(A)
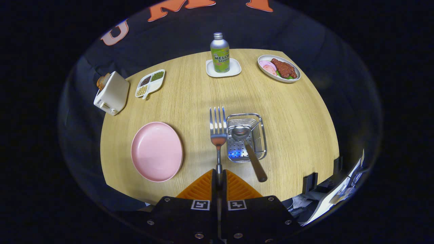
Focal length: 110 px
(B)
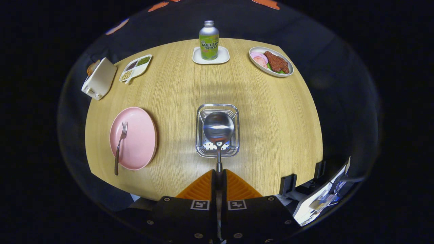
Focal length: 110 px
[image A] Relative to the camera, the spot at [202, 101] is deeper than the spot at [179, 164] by 8.6 centimetres.
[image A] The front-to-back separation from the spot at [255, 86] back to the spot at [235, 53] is 7.8 centimetres.
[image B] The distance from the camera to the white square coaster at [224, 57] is 33.4 centimetres.
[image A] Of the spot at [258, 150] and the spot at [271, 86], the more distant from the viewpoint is the spot at [271, 86].
